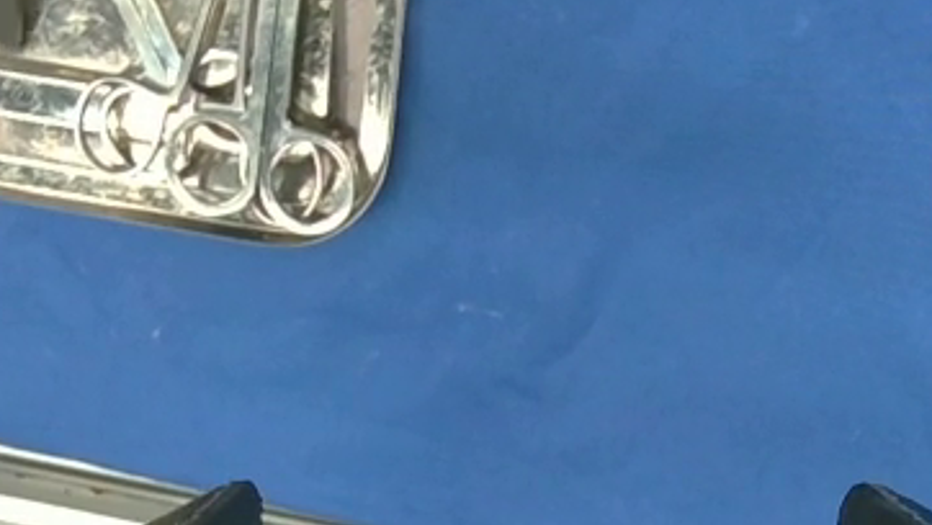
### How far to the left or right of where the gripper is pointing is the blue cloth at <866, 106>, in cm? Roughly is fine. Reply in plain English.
Something like 8 cm right.

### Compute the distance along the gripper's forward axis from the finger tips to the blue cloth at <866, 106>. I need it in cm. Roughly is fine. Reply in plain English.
About 15 cm.

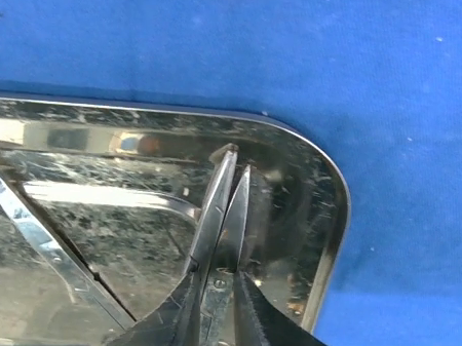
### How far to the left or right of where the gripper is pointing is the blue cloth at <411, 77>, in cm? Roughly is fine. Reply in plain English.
Something like 5 cm right.

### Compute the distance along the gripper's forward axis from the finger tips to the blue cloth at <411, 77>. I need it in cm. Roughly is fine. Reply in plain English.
About 1 cm.

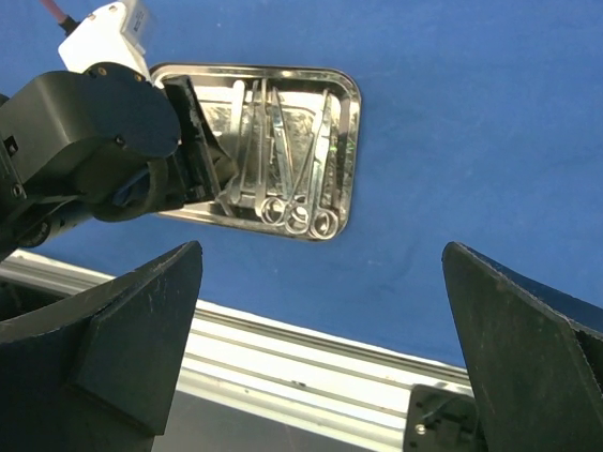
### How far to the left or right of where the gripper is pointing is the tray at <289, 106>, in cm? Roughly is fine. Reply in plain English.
Something like 3 cm left.

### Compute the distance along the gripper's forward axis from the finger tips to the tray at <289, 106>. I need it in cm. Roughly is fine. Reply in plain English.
About 26 cm.

